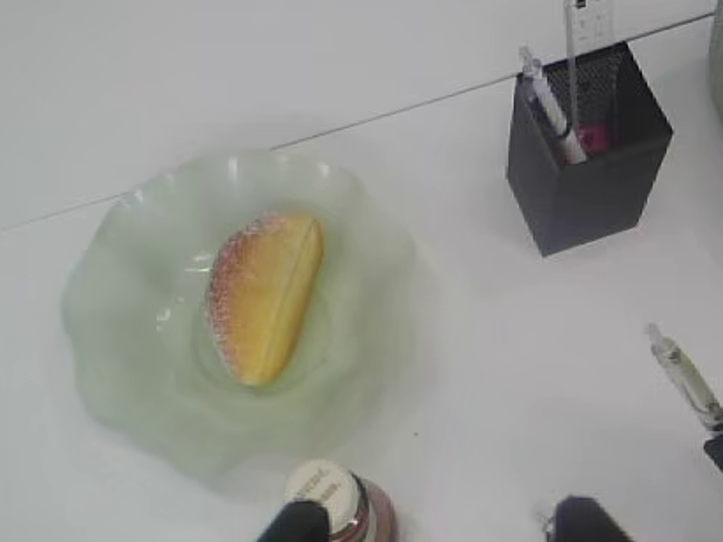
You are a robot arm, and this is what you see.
Prompt: Which side of centre, right or left, is the only one the part of the plate @ (152, 379) is absent from? Format: JSON
Response: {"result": "right"}

Prompt: For someone behind the camera facing the same way, is the plate @ (152, 379) on their left-hand side? Format: JSON
Response: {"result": "yes"}

